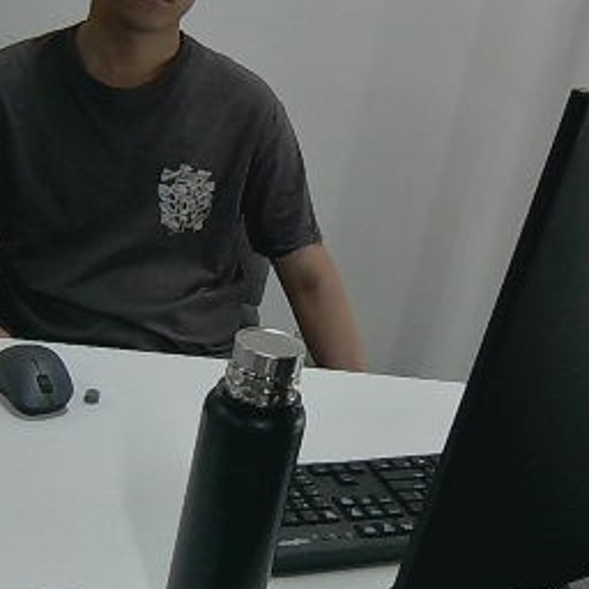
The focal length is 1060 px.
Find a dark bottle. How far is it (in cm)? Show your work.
Location: (251, 426)
Opposite edges: (190, 479), (285, 498)
Apparent size = √((285 - 190)² + (498 - 479)²) = 97 px
Physical size ≈ 6.5 cm
Depth = focal length × physical size / apparent size = 1060 × 6.5 / 97 = 71.0 cm
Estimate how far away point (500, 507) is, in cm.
60.9
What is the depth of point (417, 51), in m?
2.420
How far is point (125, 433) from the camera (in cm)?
100.5
